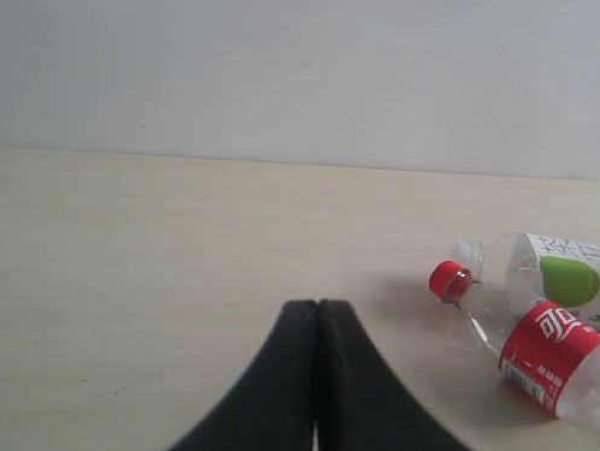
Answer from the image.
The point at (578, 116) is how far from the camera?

It's 72.7 cm away.

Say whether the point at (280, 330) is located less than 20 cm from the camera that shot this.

yes

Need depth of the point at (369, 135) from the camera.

Around 69.9 cm.

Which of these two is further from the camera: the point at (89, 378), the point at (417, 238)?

The more distant is the point at (417, 238).

